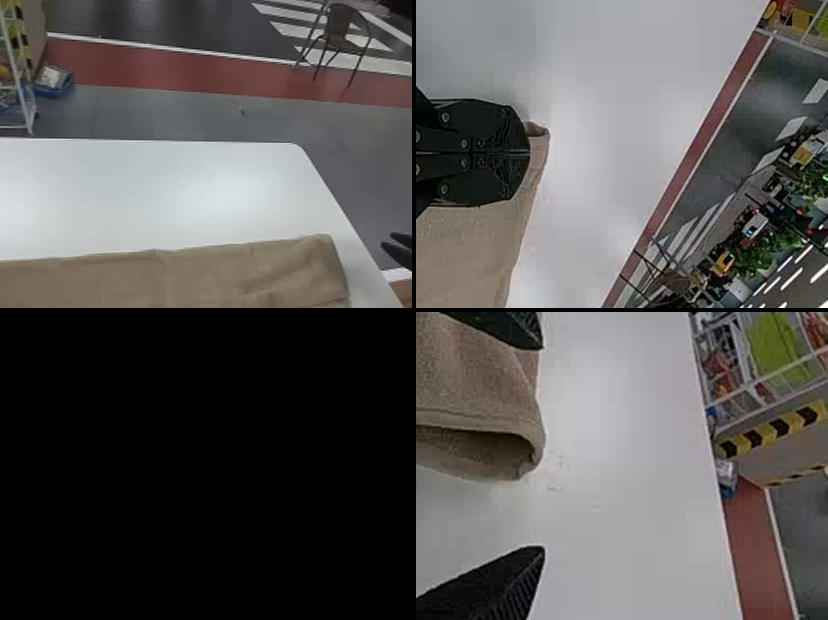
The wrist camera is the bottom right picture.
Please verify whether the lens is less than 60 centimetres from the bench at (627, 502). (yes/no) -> Yes
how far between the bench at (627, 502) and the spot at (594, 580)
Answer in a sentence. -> Measured in 3D, the distance from the bench at (627, 502) to the spot at (594, 580) is 10.1 centimetres.
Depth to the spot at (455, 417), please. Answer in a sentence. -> Along the camera's viewing axis, the spot at (455, 417) is 29.0 centimetres out.
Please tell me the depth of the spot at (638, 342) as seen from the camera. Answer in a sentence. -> Measured from the camera, the spot at (638, 342) is 60.5 centimetres away.
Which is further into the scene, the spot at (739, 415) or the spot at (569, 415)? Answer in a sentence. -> Between the spot at (739, 415) and the spot at (569, 415), the greater distance from the camera belongs to the spot at (739, 415).
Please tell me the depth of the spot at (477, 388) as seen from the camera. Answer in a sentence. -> From the viewpoint of this photo, the spot at (477, 388) is 32.3 centimetres away.
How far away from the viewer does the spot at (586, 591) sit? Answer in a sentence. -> From the lens, the spot at (586, 591) is about 35.9 centimetres away.
